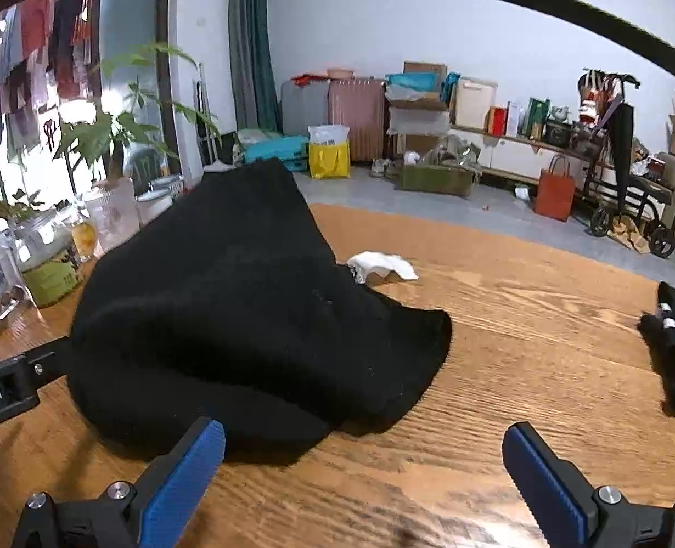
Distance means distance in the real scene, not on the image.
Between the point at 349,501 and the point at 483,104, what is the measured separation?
2.385m

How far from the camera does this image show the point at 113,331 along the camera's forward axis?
0.694ft

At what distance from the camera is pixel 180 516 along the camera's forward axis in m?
0.066

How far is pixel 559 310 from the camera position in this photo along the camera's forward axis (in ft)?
1.065

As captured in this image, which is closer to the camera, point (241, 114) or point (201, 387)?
point (201, 387)

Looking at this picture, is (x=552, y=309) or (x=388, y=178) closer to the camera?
(x=552, y=309)

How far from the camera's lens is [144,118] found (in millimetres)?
2021

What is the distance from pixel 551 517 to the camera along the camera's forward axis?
5.8 centimetres

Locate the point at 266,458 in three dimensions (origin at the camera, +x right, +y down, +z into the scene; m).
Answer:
(-0.049, 0.120, 0.198)

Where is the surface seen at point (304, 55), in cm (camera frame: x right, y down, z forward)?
(-30.4, -189.5, 247.1)

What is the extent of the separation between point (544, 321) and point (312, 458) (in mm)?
272

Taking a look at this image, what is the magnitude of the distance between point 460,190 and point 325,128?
1.003 meters

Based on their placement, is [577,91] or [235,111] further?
[235,111]

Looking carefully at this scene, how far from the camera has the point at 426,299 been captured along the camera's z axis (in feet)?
1.149

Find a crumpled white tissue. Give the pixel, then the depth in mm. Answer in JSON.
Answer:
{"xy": [381, 265], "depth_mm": 380}

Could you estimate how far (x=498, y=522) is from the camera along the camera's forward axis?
5.76 inches

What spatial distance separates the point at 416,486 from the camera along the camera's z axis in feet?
0.580

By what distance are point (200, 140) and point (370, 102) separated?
1.341m
